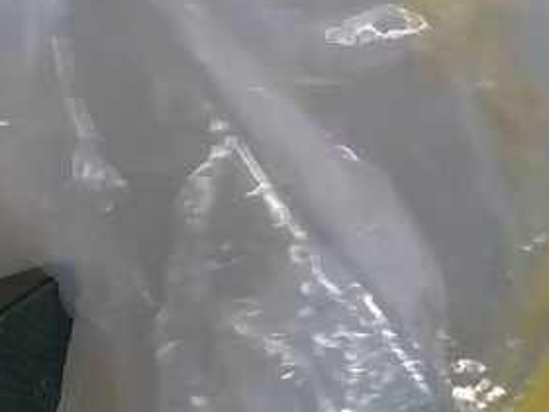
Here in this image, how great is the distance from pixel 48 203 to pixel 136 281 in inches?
0.60

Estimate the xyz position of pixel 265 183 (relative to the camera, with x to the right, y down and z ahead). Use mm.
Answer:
(-1, -3, 114)

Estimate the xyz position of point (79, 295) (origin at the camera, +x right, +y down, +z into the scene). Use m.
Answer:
(-0.024, 0.011, 0.094)

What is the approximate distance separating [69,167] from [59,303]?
0.057 ft

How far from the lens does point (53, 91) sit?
9.7cm

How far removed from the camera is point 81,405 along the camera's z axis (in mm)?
94

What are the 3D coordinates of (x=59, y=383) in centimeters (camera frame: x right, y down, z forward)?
(-2.5, 2.1, 8.8)

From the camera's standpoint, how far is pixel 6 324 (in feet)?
0.253

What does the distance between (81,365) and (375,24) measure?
0.091 metres

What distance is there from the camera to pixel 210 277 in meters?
0.106

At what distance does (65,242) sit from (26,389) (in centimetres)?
2.0

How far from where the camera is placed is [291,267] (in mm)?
115

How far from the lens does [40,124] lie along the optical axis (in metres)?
0.095

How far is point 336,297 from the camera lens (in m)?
0.120

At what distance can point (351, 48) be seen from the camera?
144 millimetres

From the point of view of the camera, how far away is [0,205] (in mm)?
92
